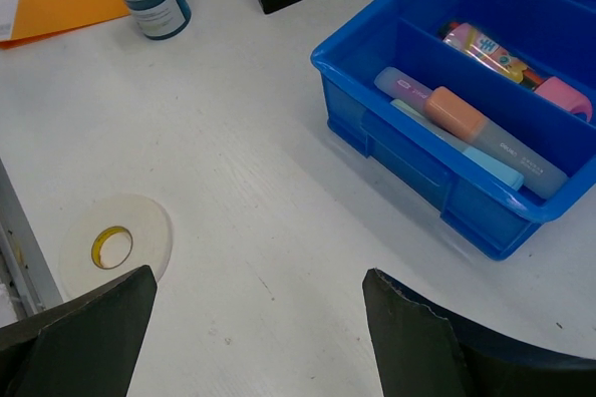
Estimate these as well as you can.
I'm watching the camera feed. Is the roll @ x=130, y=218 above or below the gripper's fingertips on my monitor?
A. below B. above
B

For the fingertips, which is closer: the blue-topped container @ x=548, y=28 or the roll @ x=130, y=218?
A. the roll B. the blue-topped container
A

